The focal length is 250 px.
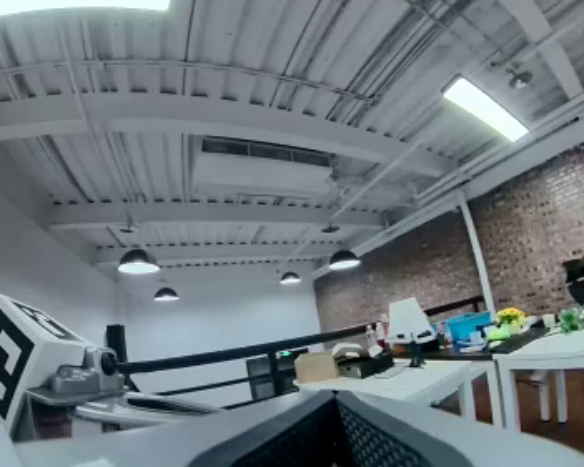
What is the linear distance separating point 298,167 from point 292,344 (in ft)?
5.917

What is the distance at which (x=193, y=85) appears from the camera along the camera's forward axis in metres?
1.993

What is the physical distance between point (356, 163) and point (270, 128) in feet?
4.918

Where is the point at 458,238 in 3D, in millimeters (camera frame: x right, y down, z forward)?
(2525, 22, 3331)

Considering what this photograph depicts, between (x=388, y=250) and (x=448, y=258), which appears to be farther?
(x=388, y=250)

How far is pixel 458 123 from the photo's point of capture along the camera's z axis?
254.6 cm

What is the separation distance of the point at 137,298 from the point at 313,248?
470.1cm

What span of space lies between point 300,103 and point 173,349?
6218 millimetres

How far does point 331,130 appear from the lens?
247.6 cm

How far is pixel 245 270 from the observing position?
7093 mm

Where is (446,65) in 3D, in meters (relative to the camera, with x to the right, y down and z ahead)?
(1.318, -1.589, 1.835)

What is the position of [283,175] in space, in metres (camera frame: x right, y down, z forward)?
(-0.099, -0.646, 2.820)

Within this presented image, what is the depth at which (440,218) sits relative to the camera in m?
3.674

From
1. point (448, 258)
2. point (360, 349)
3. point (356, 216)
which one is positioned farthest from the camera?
point (356, 216)

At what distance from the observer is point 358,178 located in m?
3.387

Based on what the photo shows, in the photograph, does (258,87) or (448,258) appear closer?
(258,87)

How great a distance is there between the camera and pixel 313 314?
7101 millimetres

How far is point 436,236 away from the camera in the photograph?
12.227 ft

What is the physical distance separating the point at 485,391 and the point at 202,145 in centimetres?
379.4

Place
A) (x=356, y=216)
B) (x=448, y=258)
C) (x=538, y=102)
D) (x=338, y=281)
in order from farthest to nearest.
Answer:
1. (x=338, y=281)
2. (x=356, y=216)
3. (x=448, y=258)
4. (x=538, y=102)

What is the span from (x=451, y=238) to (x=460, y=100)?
8.409 ft

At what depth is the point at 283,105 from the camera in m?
2.330

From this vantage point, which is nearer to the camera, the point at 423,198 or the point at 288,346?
the point at 288,346
